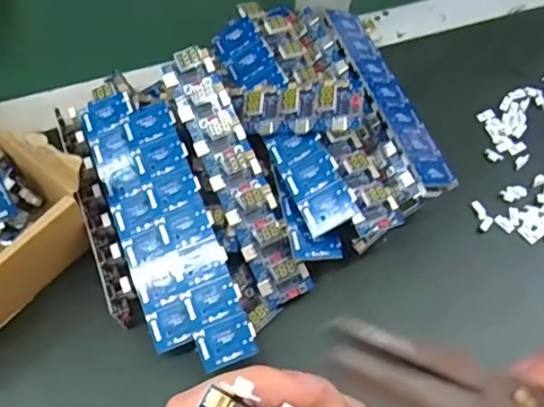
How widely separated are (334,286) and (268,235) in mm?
55

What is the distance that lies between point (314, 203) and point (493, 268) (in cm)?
12.3

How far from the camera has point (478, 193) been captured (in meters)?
0.36

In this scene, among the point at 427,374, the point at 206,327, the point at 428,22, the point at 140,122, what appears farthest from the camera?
the point at 428,22

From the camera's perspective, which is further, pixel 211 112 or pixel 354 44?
pixel 354 44

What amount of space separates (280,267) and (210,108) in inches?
3.84

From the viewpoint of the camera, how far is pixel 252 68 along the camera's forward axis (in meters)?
0.34

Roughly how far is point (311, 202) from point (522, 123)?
6.96 inches

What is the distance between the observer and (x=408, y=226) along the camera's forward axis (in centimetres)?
34.7

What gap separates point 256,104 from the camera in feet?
1.05

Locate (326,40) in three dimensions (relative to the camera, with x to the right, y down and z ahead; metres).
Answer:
(0.035, -0.105, 0.362)

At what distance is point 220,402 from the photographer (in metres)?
0.14

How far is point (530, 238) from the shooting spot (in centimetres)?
34.3

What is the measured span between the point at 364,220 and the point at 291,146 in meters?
0.06

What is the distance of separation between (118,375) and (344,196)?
15.8 cm

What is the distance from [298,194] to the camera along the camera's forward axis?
31.0 centimetres

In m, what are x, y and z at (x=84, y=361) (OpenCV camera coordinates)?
(-0.102, 0.087, 0.307)

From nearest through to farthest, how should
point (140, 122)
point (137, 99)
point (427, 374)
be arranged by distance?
1. point (427, 374)
2. point (140, 122)
3. point (137, 99)

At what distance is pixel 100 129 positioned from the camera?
327mm

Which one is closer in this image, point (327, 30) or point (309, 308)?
point (309, 308)

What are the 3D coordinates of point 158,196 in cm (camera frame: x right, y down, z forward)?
(-6.2, -0.4, 30.8)

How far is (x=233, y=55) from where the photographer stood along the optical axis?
1.140ft

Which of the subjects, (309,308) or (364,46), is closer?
(309,308)
